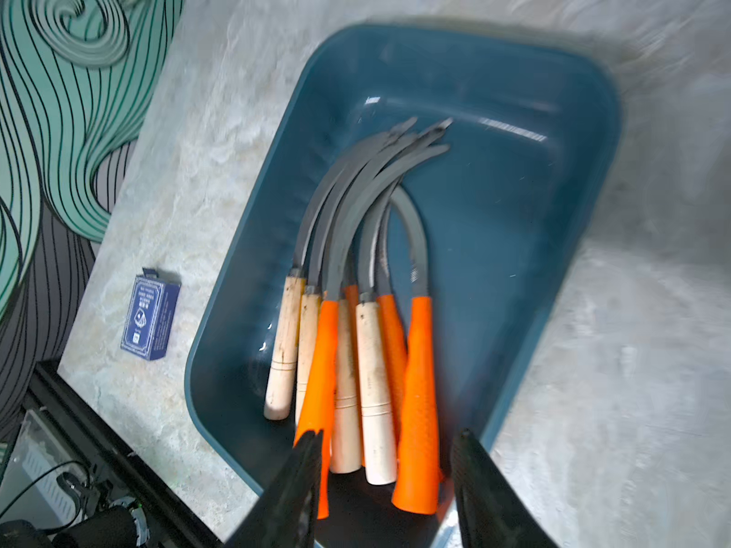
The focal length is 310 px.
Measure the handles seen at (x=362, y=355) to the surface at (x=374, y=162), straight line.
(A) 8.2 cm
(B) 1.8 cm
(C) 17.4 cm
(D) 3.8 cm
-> C
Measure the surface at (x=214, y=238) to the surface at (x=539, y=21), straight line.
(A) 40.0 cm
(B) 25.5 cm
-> A
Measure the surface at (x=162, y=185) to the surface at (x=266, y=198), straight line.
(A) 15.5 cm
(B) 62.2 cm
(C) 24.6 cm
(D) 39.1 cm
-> C
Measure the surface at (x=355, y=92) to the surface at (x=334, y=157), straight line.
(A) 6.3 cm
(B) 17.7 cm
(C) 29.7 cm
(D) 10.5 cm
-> A
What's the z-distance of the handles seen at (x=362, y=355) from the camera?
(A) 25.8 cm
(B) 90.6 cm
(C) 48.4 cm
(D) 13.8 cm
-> A
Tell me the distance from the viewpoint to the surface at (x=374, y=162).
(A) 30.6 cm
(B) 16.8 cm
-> A
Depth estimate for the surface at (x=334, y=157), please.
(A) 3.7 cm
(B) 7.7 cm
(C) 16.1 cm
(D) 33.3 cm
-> D
